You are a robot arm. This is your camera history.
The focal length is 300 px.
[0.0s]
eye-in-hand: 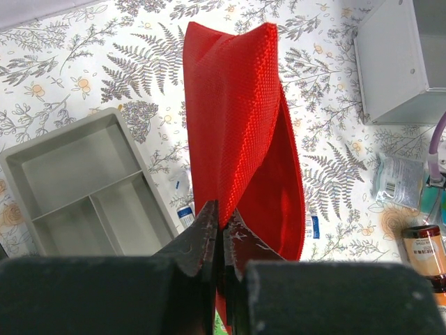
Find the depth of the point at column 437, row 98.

35.9 cm

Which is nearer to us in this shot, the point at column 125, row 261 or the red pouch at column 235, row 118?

The point at column 125, row 261

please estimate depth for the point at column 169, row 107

41.2 cm

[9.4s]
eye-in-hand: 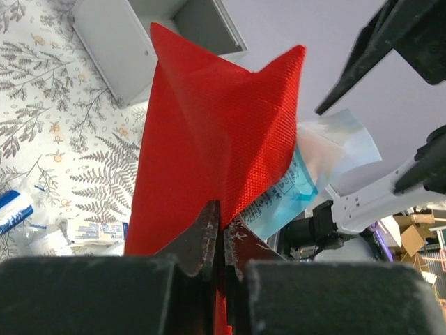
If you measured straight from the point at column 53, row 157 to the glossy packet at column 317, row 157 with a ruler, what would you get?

34.8 cm

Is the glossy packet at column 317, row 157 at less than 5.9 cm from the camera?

No

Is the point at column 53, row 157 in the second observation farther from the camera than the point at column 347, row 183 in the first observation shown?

No

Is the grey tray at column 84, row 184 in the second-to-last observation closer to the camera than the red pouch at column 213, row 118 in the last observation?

No

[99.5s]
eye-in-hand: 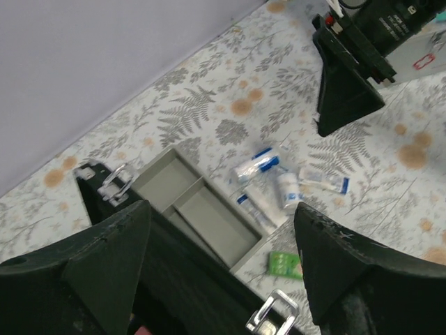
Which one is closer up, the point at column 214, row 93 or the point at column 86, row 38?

The point at column 86, row 38

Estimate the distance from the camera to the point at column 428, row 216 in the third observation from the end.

43.5 cm

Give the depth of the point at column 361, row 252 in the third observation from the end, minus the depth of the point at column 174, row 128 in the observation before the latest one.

27.5 cm

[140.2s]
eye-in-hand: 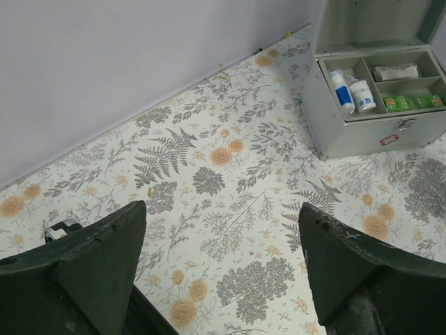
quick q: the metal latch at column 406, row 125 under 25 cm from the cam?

No

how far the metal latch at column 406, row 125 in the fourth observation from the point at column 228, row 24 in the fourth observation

40.2 cm

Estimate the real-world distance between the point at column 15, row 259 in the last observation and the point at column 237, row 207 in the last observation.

47.7 cm

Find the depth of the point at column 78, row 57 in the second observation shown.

44.4 cm

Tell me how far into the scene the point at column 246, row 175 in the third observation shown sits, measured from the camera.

50.1 cm

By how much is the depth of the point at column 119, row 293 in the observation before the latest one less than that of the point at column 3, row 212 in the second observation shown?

18.1 cm

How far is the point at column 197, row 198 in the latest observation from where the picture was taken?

55.1 cm

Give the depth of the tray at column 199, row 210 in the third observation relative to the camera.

51.0 cm

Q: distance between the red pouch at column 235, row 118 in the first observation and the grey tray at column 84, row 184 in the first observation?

32.5 cm

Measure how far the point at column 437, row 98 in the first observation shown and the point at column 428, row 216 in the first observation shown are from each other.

17.8 cm

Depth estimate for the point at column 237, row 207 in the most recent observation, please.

54.5 cm

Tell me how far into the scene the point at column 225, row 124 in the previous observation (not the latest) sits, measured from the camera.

57.8 cm

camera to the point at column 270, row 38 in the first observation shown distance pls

9.7 cm

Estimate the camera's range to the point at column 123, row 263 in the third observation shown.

11.0 cm

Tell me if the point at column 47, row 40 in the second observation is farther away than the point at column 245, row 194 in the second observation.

Yes

